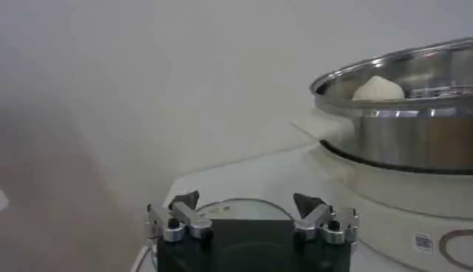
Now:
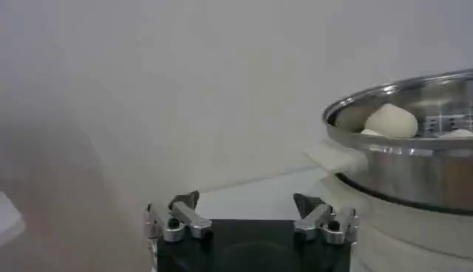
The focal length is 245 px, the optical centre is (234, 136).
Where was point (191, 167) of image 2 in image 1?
[179, 148]
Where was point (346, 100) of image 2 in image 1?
[334, 74]
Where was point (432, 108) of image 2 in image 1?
[418, 81]
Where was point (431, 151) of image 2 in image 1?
[416, 112]
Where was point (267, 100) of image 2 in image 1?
[255, 78]
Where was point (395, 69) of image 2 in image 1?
[383, 46]
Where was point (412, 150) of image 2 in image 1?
[398, 112]
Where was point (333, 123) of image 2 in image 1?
[322, 93]
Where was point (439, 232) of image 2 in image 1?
[421, 193]
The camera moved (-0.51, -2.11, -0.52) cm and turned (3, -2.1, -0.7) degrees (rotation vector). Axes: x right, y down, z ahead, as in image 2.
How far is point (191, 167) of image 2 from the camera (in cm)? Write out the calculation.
Match in image 1: (179, 148)
Lens distortion: small
With the camera's turn undone = (179, 148) rotated by (-3, 2.1, 0.7) degrees = (188, 160)
Shift in y = 160 - 167 = -7 px, too small to triangulate
Estimated depth ~ 70.4 cm
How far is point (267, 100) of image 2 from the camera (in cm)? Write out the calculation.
Match in image 1: (255, 78)
Lens distortion: small
With the camera's turn undone = (255, 78) rotated by (-3, 2.1, 0.7) degrees = (264, 92)
Shift in y = 92 - 100 = -8 px, too small to triangulate
Estimated depth ~ 62.8 cm
